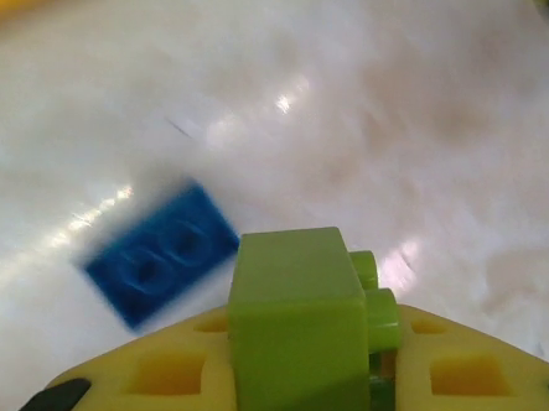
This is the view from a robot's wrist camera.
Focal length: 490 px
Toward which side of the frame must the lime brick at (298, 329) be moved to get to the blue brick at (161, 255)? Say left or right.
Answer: left
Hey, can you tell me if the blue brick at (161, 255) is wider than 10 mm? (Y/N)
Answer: Y
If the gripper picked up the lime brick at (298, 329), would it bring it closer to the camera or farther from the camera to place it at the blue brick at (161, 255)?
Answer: farther
